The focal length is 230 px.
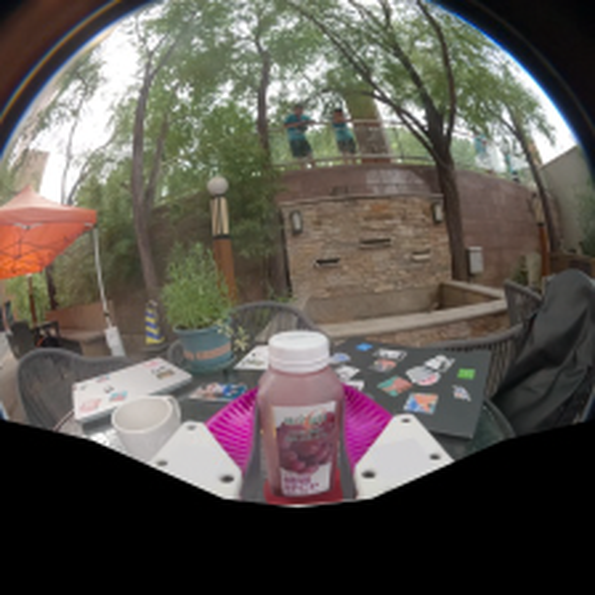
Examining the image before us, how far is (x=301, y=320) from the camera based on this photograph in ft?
3.35

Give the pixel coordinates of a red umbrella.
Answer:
(41, 240)

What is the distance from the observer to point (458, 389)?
0.892 feet

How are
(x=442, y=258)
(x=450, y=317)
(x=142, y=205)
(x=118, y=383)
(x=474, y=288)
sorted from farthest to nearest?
(x=442, y=258)
(x=142, y=205)
(x=474, y=288)
(x=450, y=317)
(x=118, y=383)

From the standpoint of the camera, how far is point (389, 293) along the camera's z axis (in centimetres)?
314.0

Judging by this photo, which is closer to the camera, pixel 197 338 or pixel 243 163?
pixel 197 338

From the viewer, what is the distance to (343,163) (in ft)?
9.66

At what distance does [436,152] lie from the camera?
2.59 meters

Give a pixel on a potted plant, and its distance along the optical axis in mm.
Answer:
[197, 301], 497 mm

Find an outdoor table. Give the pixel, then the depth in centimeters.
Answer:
(192, 410), 34.0 centimeters

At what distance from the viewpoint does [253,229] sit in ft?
8.53

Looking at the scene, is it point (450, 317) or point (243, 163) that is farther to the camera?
point (243, 163)

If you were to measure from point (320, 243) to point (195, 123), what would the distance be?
271.2cm

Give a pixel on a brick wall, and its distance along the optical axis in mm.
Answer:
(373, 240), 3050 mm

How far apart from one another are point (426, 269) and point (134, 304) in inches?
179.33

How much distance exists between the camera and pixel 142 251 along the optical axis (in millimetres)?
2751

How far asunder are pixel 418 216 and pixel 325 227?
142.7 cm

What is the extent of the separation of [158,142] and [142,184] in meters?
0.74

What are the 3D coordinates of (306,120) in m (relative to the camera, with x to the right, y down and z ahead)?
(0.120, -2.696, 2.806)

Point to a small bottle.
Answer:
(301, 418)

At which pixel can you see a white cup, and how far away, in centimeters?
(147, 421), 20.0 centimeters

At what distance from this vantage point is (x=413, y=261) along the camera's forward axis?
3.07 metres

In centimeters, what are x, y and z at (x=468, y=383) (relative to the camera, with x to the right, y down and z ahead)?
(27.0, 13.9, 27.2)
